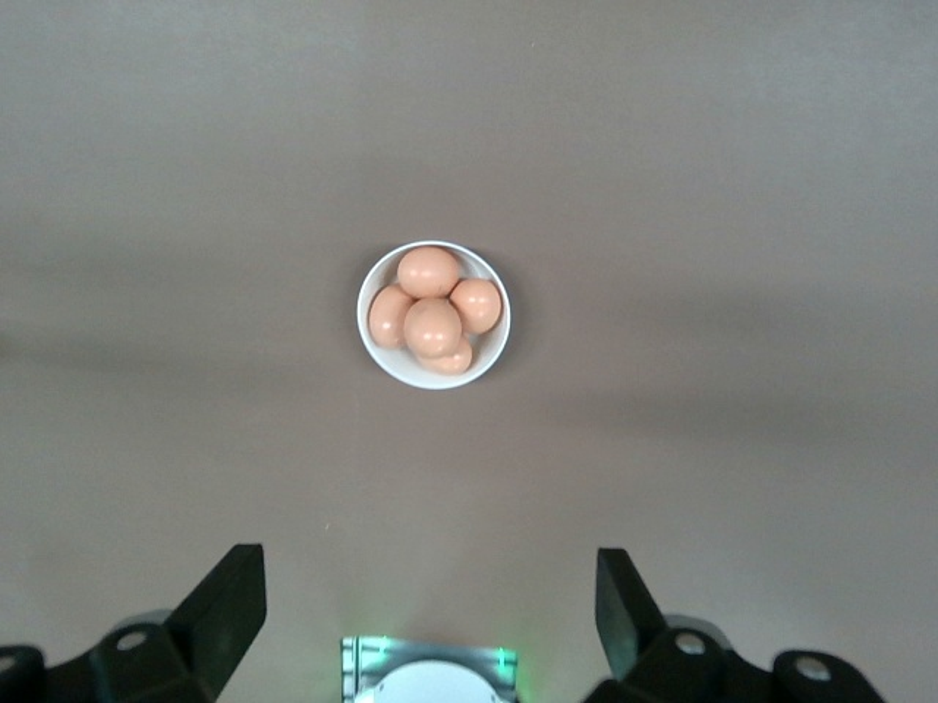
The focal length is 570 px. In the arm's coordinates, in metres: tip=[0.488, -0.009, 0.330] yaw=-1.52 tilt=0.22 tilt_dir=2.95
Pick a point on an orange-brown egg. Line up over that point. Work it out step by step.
Orange-brown egg: pixel (477, 299)
Going straight down, the gripper lands at: (473, 311)
Error right in the picture ≈ 0.002 m
Error up in the picture ≈ 0.009 m
Picture right, in the arm's axes = (cos(yaw), sin(yaw)) = (cos(-1.52), sin(-1.52)) = (0.051, -0.999)
Picture up, in the arm's axes = (-sin(yaw), cos(yaw)) = (0.999, 0.051)
Move = error right * picture right + error up * picture up = 0.002 * (0.051, -0.999) + 0.009 * (0.999, 0.051) = (0.009, -0.002) m
Goal = tip + move = (0.488, -0.009) + (0.009, -0.002) = (0.497, -0.011) m
Length of the move = sqrt(0.009^2 + (-0.002)^2) = 0.009 m
Lined up to begin with (within 0.02 m)? 0.009 < 0.02, so yes
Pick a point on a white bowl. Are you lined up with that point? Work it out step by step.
White bowl: pixel (399, 362)
Going straight down, the gripper lands at: (473, 311)
Error right in the picture ≈ -0.060 m
Error up in the picture ≈ -0.045 m
Picture right, in the arm's axes = (cos(yaw), sin(yaw)) = (cos(-1.52), sin(-1.52)) = (0.051, -0.999)
Picture up, in the arm's axes = (-sin(yaw), cos(yaw)) = (0.999, 0.051)
Move = error right * picture right + error up * picture up = -0.060 * (0.051, -0.999) + (-0.045) * (0.999, 0.051) = (-0.048, 0.058) m
Goal = tip + move = (0.488, -0.009) + (-0.048, 0.058) = (0.440, 0.049) m
Length of the move = sqrt((-0.048)^2 + 0.058^2) = 0.075 m
Lined up (within 0.02 m)? 0.075 >= 0.02, so no
